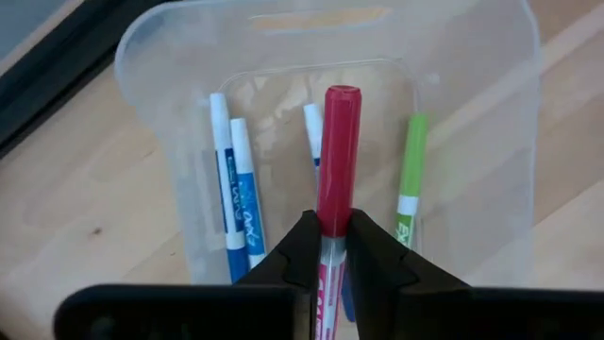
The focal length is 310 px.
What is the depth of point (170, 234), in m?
0.19
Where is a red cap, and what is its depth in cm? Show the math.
Location: (343, 95)
Opposite edges: (333, 236), (344, 86)
Span in pixels = √((344 - 333)² + (236 - 86)²) = 150 px
Real span ≈ 4.5 cm
Distance = focal length × real span / span in pixels = 310 × 4.5 / 150 = 9.3 cm
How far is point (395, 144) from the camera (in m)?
0.18
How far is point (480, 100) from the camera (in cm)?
18.0
